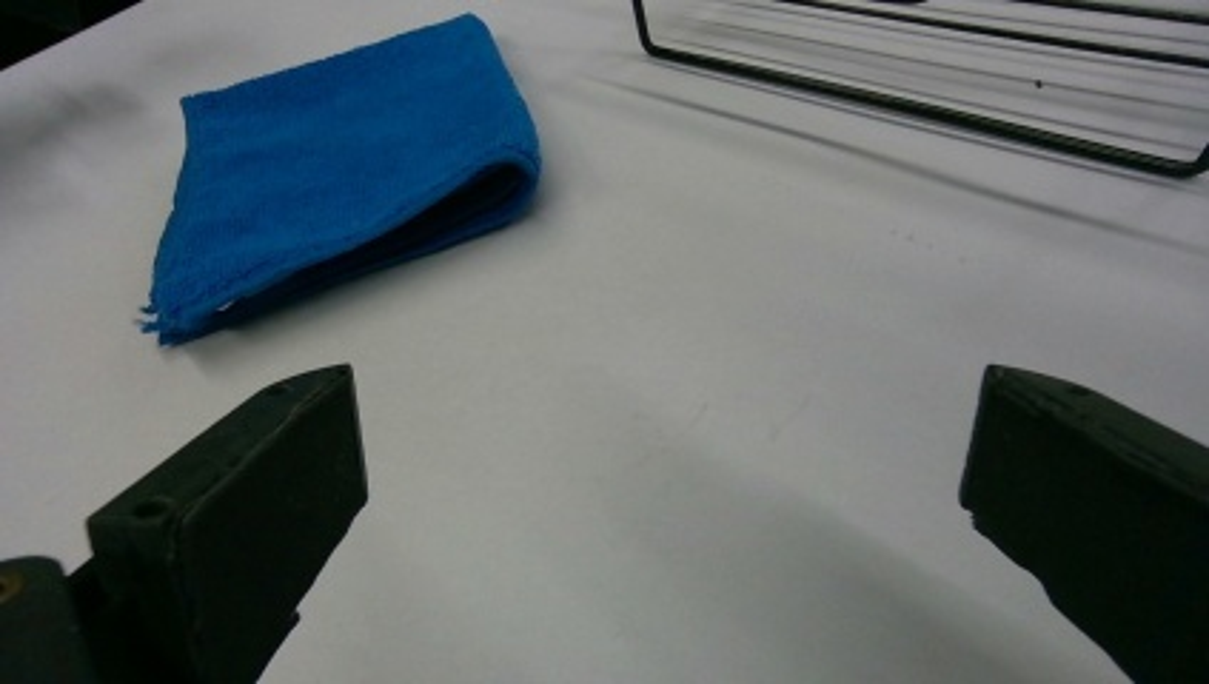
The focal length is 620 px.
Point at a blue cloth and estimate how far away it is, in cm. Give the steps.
Pixel: (363, 161)
Edges: (165, 227), (519, 99)
Span in the image = sqrt((519 - 165)^2 + (227 - 99)^2) = 376 px
True span: about 15.0 cm
Depth = focal length * true span / span in the image = 620 * 15.0 / 376 = 24.7 cm
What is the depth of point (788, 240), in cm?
19.1
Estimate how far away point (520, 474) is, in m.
0.16
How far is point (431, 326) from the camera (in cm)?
20.2
